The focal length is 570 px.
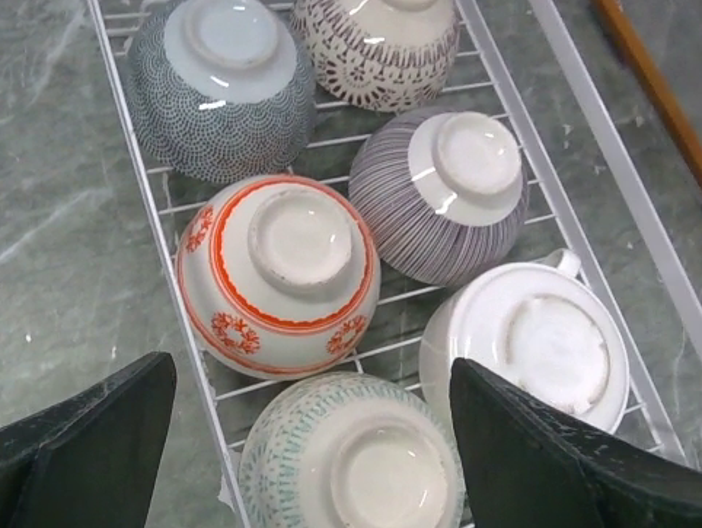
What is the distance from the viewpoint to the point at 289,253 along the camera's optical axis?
262 mm

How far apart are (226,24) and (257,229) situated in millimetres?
115

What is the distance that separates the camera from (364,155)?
34.1cm

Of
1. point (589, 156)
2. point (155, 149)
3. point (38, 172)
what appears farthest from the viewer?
point (589, 156)

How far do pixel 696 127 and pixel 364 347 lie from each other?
1.258ft

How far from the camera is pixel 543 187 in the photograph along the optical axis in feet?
1.307

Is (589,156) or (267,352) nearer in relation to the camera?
(267,352)

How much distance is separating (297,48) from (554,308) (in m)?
0.197

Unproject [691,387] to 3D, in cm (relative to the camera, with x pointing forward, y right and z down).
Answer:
(43.3, 25.4, 9.2)

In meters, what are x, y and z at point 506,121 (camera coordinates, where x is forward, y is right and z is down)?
(0.467, 0.122, -0.112)

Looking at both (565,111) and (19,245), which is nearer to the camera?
(19,245)

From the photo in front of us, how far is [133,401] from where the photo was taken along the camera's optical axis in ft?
0.374

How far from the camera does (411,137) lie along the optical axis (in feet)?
1.059

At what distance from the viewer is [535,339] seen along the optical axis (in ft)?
0.952

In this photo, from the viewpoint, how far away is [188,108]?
29.2 cm

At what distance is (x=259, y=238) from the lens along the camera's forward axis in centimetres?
25.9

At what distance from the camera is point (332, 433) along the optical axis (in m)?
0.246

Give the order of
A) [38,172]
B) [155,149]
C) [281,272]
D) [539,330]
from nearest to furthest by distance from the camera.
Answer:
[281,272] → [539,330] → [155,149] → [38,172]

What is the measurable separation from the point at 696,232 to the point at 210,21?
0.418 m

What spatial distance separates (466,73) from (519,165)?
0.598 feet

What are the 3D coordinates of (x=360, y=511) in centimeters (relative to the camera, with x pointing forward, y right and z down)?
(23.0, 0.4, 10.2)

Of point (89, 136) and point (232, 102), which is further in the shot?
point (89, 136)

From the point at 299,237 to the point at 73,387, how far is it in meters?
0.159
